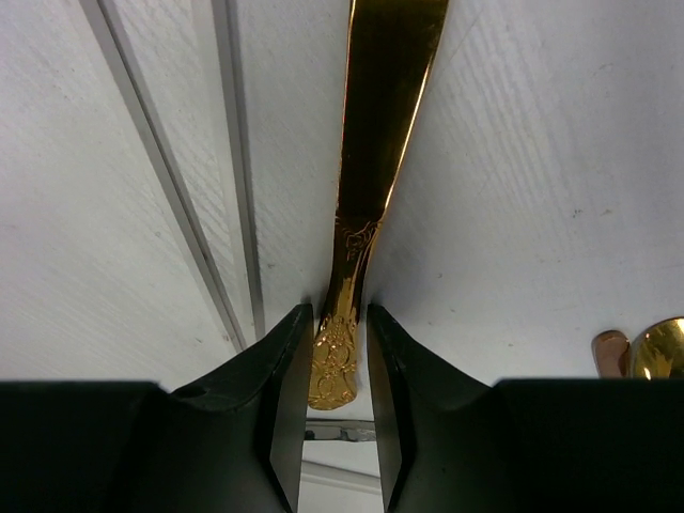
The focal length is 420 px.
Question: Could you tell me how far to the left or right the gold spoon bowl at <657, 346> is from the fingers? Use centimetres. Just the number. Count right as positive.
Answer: +11.2

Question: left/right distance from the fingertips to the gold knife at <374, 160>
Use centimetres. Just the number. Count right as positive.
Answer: +0.9

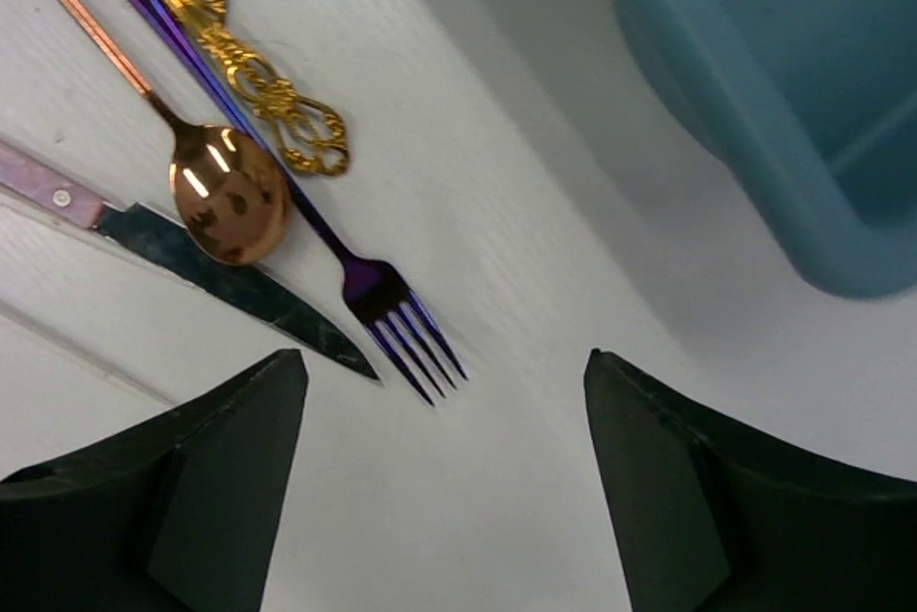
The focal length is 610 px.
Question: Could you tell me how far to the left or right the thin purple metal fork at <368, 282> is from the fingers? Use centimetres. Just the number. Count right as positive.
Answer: -2.8

